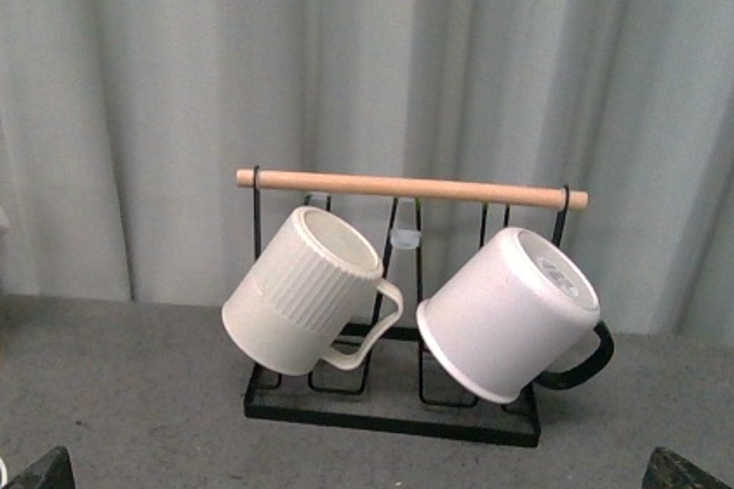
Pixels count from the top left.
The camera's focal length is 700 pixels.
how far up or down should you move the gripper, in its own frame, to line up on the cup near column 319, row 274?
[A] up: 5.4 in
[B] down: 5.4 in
[B] down: 5.4 in
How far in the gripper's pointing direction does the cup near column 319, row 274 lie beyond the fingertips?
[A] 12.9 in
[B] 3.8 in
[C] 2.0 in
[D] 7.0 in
[A] 12.9 in
